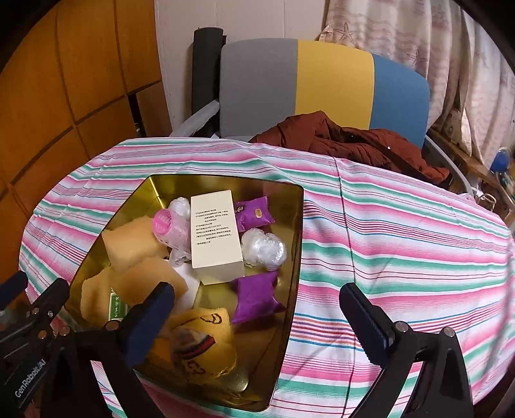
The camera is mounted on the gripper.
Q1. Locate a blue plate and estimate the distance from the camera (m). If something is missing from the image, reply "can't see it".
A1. can't see it

Q2. Point to a cream box, then give the depth in m. If something is missing from the image, reply "can't see it".
A2. column 216, row 238, 0.20 meters

